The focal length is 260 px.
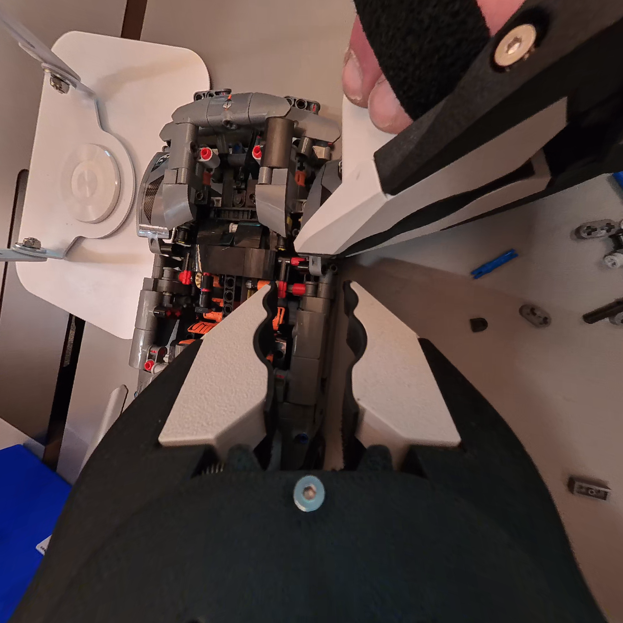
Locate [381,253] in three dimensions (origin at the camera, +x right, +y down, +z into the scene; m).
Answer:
(0.045, -0.037, 0.167)

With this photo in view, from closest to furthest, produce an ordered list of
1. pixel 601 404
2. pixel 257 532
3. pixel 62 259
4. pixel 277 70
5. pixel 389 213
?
pixel 257 532
pixel 389 213
pixel 601 404
pixel 277 70
pixel 62 259

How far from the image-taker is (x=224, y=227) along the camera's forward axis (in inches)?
6.02

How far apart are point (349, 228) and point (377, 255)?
7.3 centimetres

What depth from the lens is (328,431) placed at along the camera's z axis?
0.603ft

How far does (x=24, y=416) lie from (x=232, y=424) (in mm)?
350

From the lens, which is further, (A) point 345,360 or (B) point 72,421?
(B) point 72,421

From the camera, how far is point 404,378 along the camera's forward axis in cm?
7.7

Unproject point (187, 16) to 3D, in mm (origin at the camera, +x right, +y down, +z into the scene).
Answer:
(-91, -216, 191)

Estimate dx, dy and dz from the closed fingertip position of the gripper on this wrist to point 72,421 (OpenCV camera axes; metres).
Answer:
(-0.227, 0.120, 0.097)

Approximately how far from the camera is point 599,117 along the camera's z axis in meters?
0.064

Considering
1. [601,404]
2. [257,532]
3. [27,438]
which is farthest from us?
[27,438]

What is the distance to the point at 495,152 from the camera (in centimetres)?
6.8

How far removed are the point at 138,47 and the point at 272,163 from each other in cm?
18.6

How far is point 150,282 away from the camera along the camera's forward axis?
0.534 ft

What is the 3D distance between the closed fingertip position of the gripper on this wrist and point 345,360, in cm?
5.9

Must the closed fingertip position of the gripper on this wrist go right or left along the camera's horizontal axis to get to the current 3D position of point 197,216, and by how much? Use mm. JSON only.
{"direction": "left", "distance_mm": 68}

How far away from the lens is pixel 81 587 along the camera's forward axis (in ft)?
0.128

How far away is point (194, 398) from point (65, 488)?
306 mm

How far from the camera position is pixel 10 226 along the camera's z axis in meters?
0.255

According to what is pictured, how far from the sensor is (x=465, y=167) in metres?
0.072

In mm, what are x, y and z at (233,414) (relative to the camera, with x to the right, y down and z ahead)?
(-20, 27, 67)

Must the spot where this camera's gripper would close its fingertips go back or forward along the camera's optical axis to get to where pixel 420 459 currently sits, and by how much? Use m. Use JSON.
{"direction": "back", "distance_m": 0.094}

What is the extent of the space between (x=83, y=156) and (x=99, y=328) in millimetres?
142

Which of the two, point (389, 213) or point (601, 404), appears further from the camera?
point (601, 404)

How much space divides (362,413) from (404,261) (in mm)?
121

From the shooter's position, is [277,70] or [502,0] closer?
[502,0]
